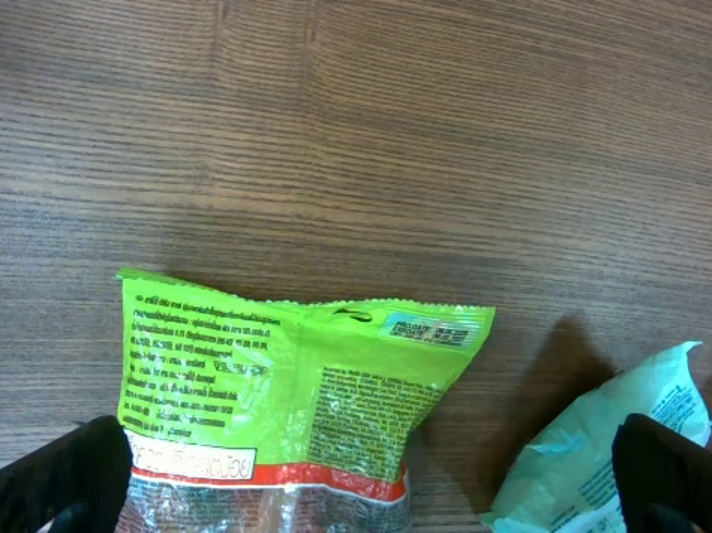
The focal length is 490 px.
The gripper is, relative to the green snack bag @ [278, 391] in this image, on the right.
Looking at the image, the pale teal plastic packet @ [558, 500] is positioned relative to the green snack bag @ [278, 391] in this vertical direction: down.
Since the pale teal plastic packet @ [558, 500] won't move, the green snack bag @ [278, 391] must go to the right in the image to meet it.
